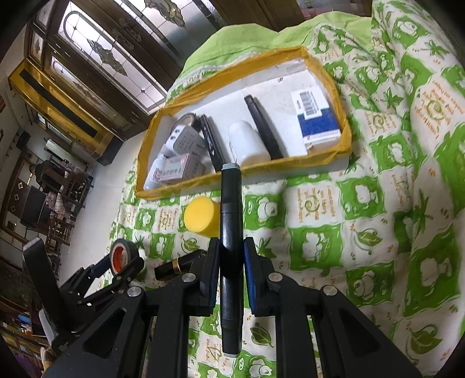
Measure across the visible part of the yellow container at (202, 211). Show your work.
Physical span: about 4.0 cm
Edges: (201, 235), (202, 196)
Span in the image = sqrt((202 - 201)^2 + (235 - 196)^2) = 39 px
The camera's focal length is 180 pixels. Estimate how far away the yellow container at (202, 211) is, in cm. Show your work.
Distance from the camera = focal length * physical span / span in the image = 180 * 4.0 / 39 = 18.5 cm
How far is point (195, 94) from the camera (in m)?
0.28
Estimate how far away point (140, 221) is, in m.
0.26
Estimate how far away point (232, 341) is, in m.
0.09
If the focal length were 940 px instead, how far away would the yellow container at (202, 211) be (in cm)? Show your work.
Distance from the camera = focal length * physical span / span in the image = 940 * 4.0 / 39 = 96.4 cm
